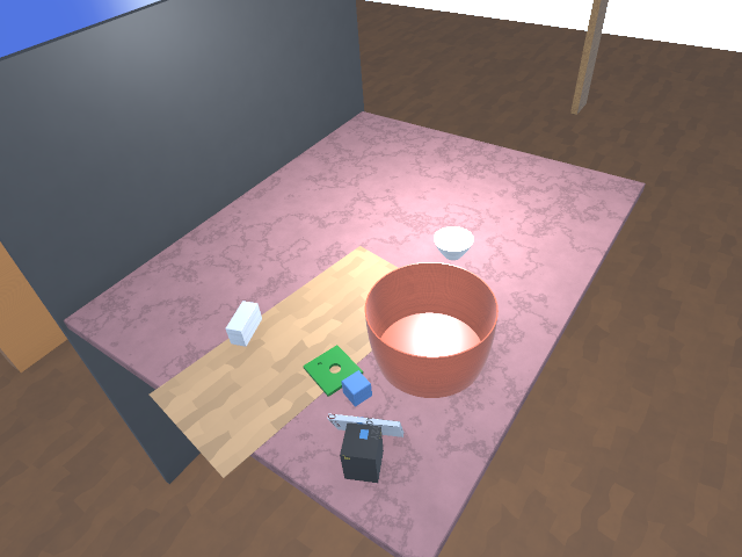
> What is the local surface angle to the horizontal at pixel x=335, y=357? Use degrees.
1
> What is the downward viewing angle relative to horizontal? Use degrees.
43
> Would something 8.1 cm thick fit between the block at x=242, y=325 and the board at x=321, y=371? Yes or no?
yes
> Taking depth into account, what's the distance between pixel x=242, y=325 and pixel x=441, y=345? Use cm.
42.3
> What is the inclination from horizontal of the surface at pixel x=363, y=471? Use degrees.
90
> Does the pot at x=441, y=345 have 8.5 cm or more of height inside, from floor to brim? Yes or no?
yes
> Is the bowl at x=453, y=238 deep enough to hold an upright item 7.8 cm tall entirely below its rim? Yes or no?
no
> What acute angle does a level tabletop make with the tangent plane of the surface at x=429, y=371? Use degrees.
88
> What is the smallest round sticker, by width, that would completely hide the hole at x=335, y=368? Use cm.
2.5
